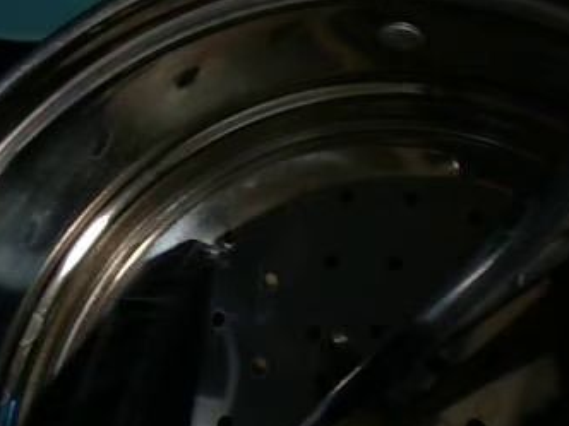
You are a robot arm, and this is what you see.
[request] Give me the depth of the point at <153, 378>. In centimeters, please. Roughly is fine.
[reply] 8
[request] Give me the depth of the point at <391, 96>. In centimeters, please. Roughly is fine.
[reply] 16
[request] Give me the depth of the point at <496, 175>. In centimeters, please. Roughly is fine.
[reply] 16
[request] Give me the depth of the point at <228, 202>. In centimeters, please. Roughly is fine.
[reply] 18
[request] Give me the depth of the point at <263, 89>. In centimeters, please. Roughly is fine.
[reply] 16
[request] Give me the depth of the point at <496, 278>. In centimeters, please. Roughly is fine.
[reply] 10
